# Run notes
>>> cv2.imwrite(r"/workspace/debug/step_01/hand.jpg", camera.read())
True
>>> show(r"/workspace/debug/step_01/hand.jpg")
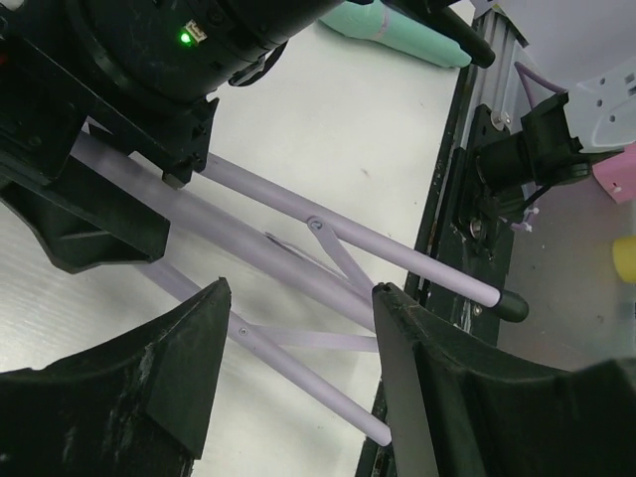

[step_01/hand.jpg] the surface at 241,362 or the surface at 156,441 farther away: the surface at 241,362
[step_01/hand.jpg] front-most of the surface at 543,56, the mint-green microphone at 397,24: the mint-green microphone at 397,24
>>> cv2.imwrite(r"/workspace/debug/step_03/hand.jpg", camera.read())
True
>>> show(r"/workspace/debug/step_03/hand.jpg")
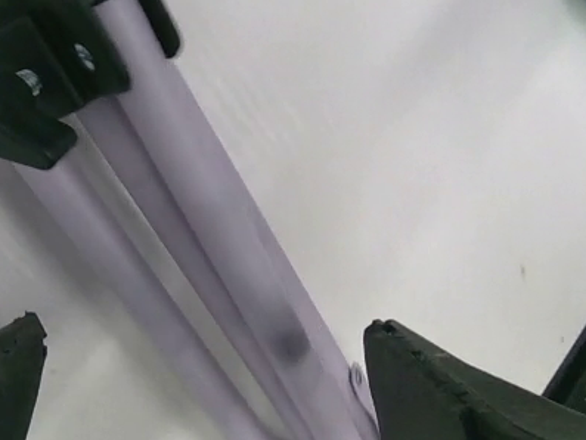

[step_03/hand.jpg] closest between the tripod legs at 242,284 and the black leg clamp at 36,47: the black leg clamp
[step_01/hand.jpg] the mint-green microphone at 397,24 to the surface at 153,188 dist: 34.3 cm
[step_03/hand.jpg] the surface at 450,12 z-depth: 26.9 cm
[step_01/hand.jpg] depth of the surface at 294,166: 34.6 cm
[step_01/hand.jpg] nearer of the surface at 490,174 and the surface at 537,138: the surface at 537,138
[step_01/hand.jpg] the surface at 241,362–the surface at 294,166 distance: 17.0 cm
